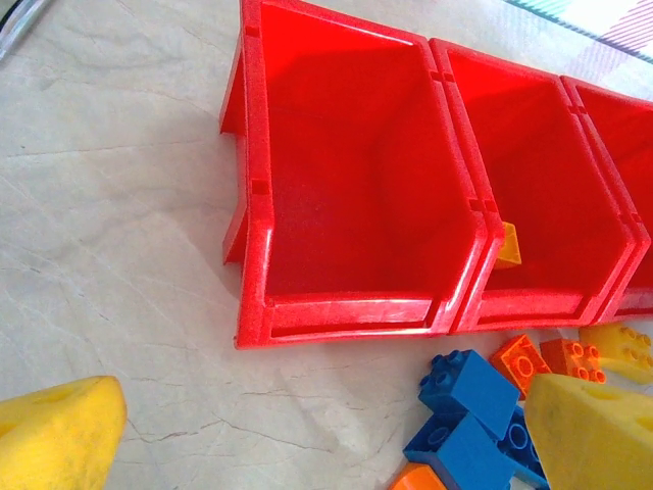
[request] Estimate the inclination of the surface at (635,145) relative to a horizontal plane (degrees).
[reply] 85
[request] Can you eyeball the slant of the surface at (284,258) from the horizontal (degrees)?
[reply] 1
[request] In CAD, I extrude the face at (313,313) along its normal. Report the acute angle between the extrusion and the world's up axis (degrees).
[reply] 54
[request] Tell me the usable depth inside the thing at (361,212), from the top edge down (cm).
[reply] 7.8
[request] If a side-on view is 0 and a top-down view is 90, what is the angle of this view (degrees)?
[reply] 57
